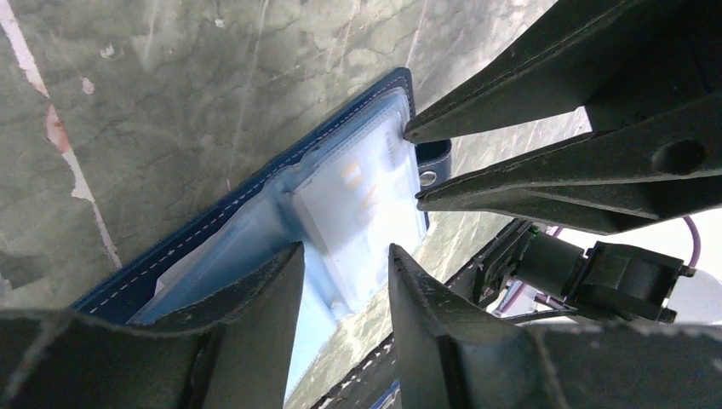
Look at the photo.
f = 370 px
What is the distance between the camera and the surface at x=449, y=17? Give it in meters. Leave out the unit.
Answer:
0.174
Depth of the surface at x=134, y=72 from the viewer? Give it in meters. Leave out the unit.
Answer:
0.088
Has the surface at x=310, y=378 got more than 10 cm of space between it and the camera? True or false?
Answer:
True
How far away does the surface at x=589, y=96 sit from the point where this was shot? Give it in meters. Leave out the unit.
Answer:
0.143
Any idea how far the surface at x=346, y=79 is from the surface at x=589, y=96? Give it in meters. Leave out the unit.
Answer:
0.096
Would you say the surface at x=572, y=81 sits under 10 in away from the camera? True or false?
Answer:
True
